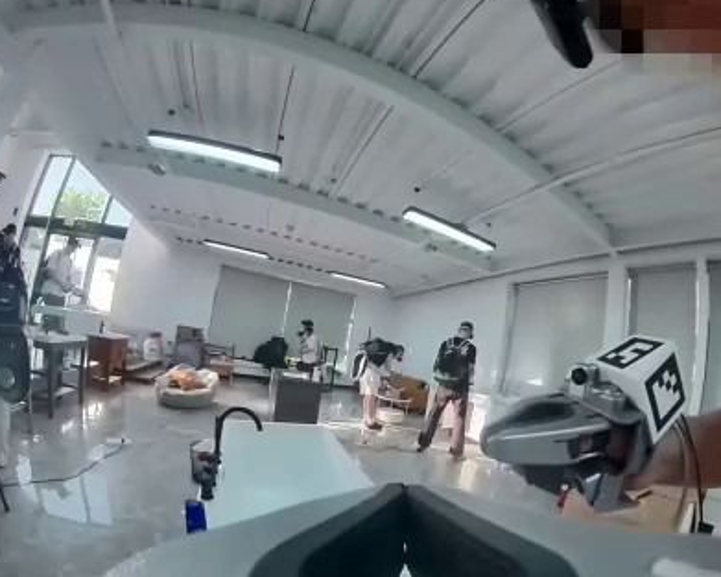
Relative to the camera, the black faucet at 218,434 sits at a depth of 1.13 m.
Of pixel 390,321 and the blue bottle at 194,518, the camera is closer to the blue bottle at 194,518.
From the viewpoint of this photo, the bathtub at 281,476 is 1.13 m away.
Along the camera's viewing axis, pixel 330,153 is 2.72 m out.
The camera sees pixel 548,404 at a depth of 0.20 m.
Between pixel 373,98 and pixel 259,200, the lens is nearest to pixel 373,98.
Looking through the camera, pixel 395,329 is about 5.80 m away.
